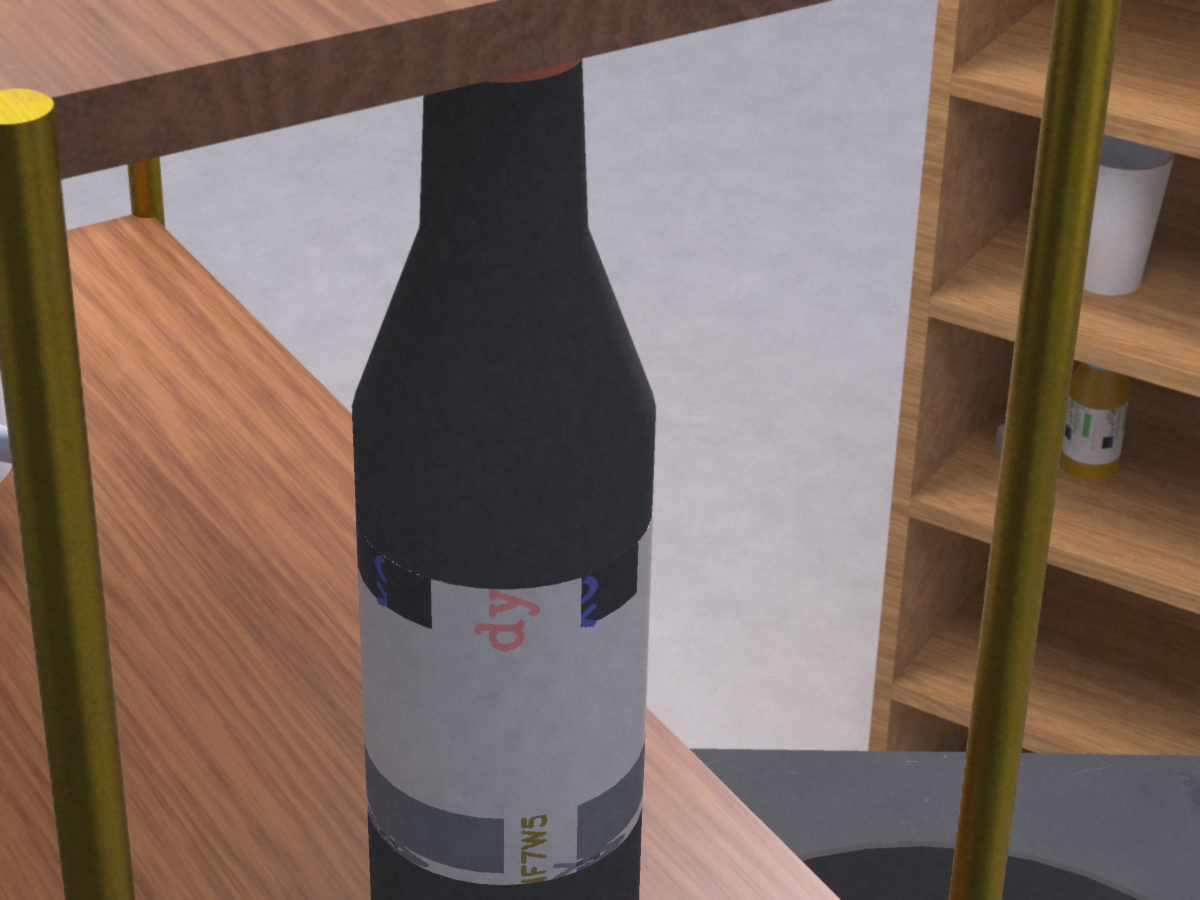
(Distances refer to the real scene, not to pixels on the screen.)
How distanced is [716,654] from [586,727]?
74.48 inches

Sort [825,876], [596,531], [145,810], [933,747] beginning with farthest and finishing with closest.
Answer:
1. [933,747]
2. [825,876]
3. [145,810]
4. [596,531]

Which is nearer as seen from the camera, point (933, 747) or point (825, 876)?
point (825, 876)

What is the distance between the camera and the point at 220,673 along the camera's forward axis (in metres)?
0.663

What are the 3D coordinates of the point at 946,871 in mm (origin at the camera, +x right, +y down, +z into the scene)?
(127, 155, 954)

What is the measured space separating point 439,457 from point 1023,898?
524mm

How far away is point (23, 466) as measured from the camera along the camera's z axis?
0.366m

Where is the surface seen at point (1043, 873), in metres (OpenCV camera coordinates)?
(0.162, 0.154, 0.947)

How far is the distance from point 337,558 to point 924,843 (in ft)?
1.093

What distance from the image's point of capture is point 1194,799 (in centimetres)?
104.9

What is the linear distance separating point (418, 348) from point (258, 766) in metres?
0.181

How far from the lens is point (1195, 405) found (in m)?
2.035

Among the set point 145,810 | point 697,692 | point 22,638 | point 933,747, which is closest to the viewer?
point 145,810

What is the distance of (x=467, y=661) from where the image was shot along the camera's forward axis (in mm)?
509

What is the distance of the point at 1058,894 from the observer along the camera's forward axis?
94.5 centimetres

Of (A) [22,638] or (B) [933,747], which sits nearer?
(A) [22,638]

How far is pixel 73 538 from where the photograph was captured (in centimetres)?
37.2

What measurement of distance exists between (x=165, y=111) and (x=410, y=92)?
3.8cm

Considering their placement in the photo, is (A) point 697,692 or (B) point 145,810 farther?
(A) point 697,692

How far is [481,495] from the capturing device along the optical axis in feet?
1.599

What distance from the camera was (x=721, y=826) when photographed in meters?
0.617

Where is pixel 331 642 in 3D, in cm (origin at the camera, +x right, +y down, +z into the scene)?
(-7.0, 5.0, 67.6)

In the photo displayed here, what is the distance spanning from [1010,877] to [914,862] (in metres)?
0.035
